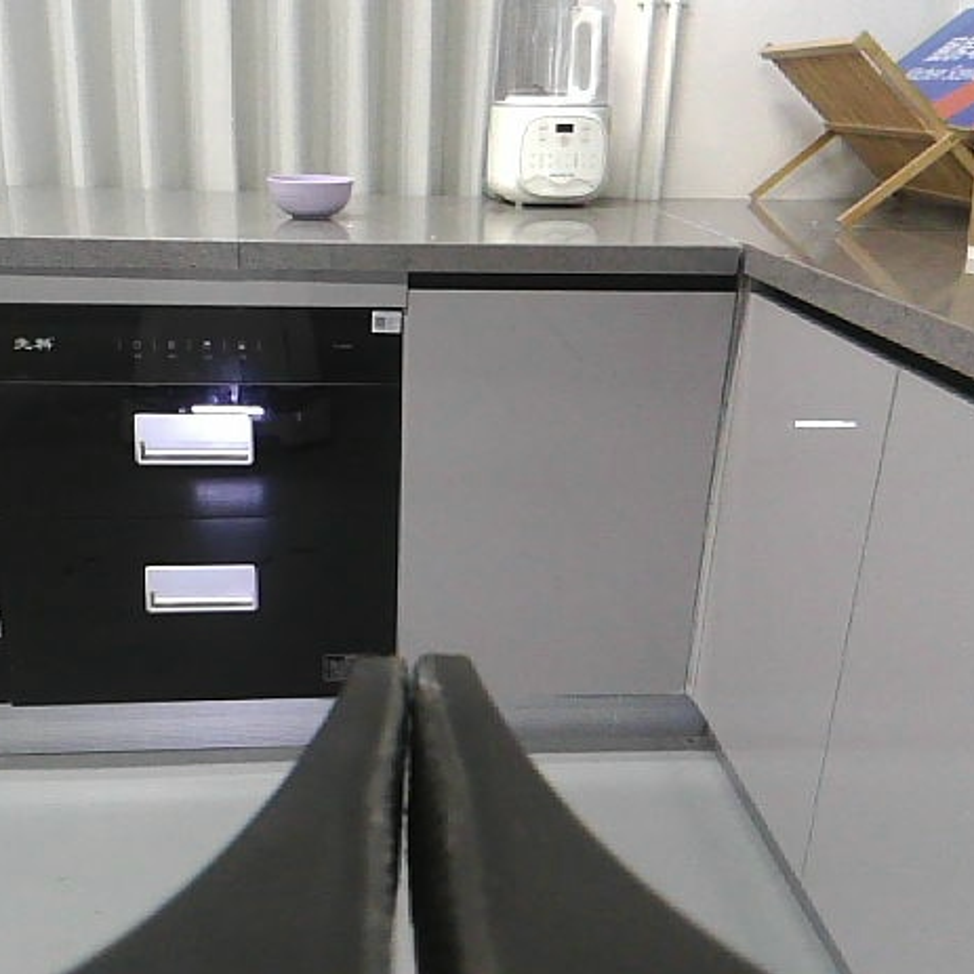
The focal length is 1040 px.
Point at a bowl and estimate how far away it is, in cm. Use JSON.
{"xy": [310, 198], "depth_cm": 155.2}
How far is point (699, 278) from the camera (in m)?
1.44
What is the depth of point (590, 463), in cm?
153.0
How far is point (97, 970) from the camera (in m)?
0.06
